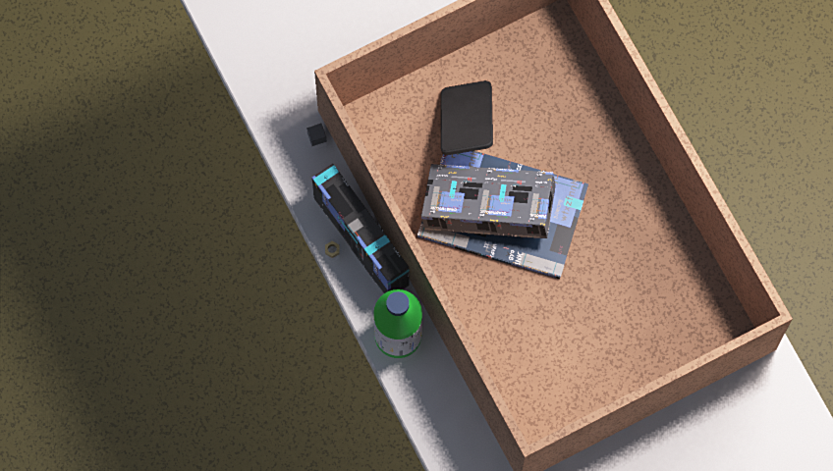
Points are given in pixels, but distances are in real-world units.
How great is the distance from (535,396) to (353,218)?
350 millimetres

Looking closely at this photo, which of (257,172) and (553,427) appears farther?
(257,172)

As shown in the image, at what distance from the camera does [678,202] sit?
13.274 feet

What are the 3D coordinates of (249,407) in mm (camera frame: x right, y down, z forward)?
(-279, 289, 4880)

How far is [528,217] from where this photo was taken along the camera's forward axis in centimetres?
395.8

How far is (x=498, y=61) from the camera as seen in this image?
13.461 ft

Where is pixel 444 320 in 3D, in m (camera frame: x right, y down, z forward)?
(0.037, 0.113, 3.879)

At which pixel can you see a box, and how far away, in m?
(488, 201), 3.979 m

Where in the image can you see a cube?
(316, 134)

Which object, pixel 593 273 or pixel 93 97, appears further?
pixel 93 97

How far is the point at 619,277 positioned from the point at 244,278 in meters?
1.090

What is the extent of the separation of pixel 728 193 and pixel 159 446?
1.062 meters

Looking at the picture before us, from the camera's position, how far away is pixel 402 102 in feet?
13.404

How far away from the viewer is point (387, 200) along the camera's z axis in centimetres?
387.1

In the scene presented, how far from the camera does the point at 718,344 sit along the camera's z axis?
3989 millimetres

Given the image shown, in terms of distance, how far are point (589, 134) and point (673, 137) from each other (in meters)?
0.184

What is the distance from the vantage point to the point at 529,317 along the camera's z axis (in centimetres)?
399.9

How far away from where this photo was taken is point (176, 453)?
15.935ft
